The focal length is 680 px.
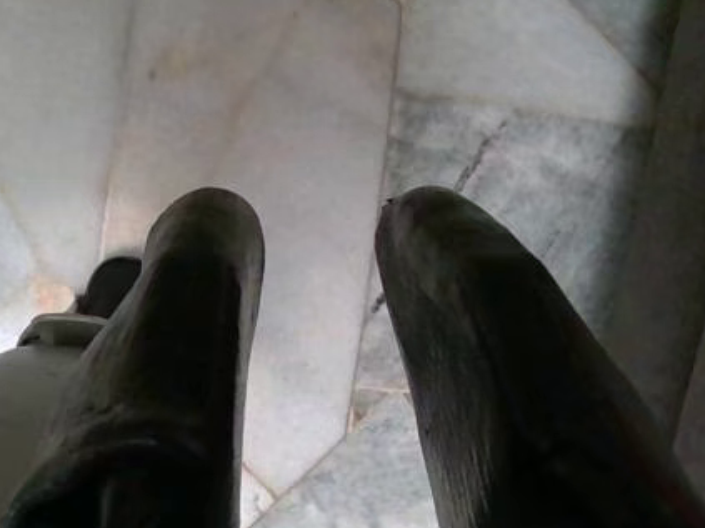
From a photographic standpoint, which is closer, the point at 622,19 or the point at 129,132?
the point at 129,132

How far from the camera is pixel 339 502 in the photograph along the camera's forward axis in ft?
2.206

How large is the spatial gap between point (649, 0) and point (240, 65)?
40.3 centimetres

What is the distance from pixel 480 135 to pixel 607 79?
0.139 m

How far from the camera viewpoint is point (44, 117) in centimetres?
57.7

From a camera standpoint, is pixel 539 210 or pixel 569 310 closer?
pixel 569 310

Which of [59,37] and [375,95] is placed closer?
[59,37]

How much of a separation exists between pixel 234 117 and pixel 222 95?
0.072 ft

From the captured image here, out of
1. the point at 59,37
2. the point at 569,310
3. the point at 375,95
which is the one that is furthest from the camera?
the point at 375,95

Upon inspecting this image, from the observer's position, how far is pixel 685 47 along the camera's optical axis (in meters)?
0.611

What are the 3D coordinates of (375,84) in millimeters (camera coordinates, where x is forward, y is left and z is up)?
(642, -20, 168)

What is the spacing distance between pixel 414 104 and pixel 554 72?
0.470 feet

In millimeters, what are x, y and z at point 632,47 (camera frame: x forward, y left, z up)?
(691, -271, 211)

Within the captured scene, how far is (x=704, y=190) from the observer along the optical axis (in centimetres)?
53.7

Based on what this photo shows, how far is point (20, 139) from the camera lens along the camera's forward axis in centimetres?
57.4

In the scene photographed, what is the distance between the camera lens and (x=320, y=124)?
0.633m

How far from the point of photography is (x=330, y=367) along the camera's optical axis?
65.6cm

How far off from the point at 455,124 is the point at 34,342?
46.9 centimetres

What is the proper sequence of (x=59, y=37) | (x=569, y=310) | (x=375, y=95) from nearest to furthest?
1. (x=569, y=310)
2. (x=59, y=37)
3. (x=375, y=95)

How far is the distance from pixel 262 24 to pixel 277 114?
0.081 m

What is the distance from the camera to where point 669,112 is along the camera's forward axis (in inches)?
24.15

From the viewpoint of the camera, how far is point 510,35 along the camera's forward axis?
26.20 inches

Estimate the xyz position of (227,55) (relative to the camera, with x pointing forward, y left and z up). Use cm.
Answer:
(60.9, 11.5, 18.9)
